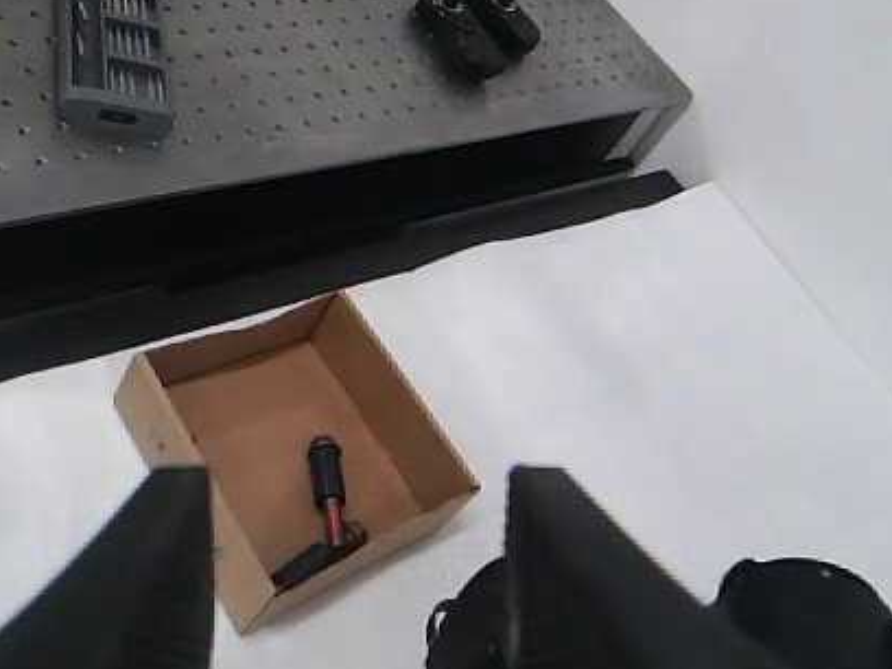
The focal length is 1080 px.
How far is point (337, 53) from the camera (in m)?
0.791
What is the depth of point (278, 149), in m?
0.700
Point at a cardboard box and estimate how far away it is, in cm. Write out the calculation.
Position in the image: (237, 403)
Endpoints: (234, 330), (363, 569)
Size in pixels = √((363 − 234)² + (569 − 330)²) = 272 px
Actual size ≈ 15.1 cm
Depth = focal length × actual size ÷ size in pixels = 1080 × 15.1 ÷ 272 = 60.0 cm
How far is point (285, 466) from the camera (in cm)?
61.1
